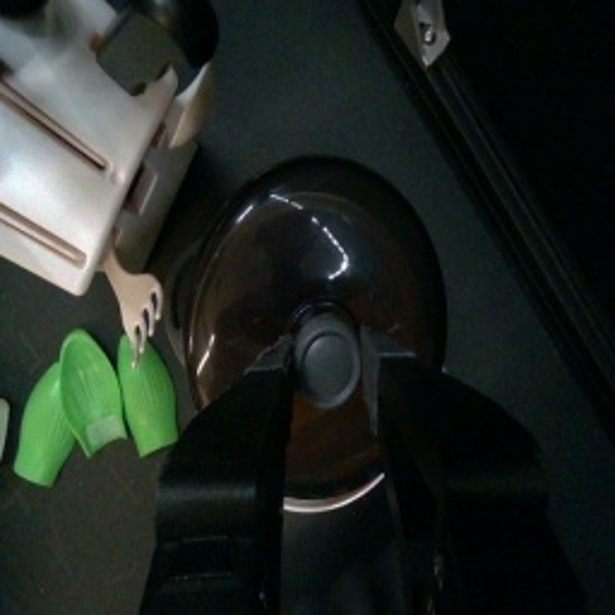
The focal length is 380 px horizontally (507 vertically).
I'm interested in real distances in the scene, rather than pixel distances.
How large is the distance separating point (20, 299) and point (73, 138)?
0.497ft

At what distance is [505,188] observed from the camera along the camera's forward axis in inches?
8.62

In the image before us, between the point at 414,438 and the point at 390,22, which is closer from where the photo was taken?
the point at 414,438

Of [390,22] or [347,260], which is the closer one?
[347,260]

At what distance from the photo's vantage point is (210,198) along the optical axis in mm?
227

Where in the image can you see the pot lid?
(313, 291)

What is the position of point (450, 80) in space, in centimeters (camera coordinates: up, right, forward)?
(10.0, 8.3, 22.1)

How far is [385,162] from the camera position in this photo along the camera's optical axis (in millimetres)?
234

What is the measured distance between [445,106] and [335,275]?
13.7 cm

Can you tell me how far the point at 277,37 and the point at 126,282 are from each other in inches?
5.94

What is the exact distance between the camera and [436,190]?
23.6 cm

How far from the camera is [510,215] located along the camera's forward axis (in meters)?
0.221

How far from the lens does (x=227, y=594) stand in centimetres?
6.5

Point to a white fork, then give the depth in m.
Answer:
(142, 311), 0.148 m

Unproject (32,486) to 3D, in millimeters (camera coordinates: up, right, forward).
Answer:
(-81, -166, 224)

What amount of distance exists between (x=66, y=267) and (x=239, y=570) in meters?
0.095

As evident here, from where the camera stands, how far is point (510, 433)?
77mm

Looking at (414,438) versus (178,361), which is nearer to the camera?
(414,438)

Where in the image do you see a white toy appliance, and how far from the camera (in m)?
(85,133), 0.114 m

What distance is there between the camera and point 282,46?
0.232 m
